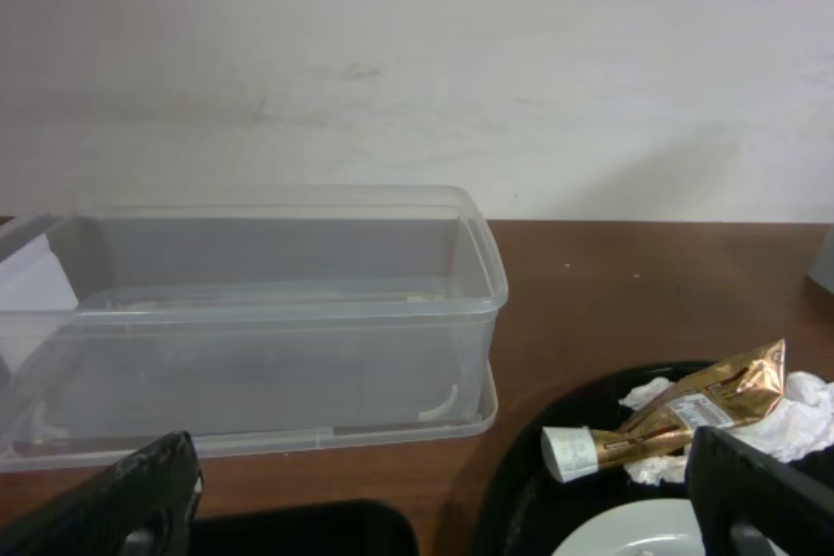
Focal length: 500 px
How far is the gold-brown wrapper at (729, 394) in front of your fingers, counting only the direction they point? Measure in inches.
around 7 inches

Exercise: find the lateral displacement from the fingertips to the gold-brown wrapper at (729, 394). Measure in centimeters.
right 17 centimeters

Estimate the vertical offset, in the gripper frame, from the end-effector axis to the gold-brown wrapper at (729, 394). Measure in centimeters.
down 12 centimeters

